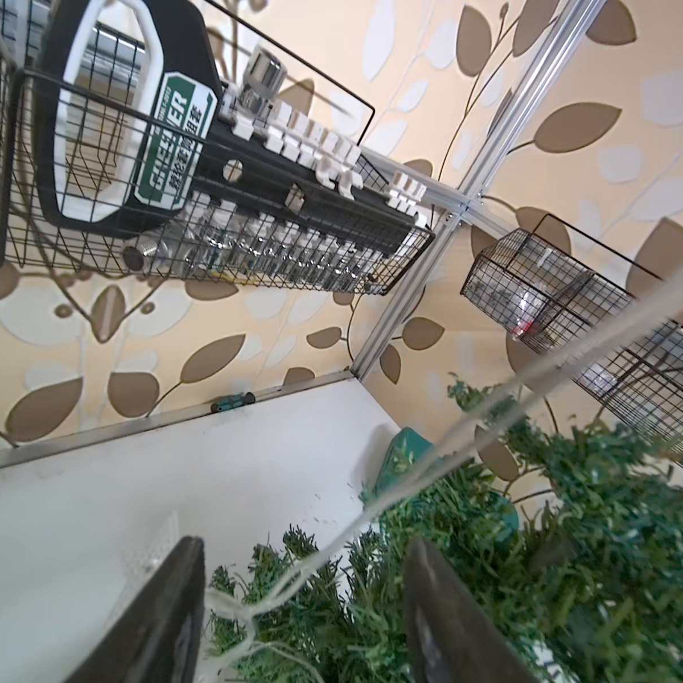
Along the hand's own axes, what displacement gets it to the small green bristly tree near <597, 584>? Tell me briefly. Looks like 4.3 inches right, 2.1 inches down and 1.1 inches forward.
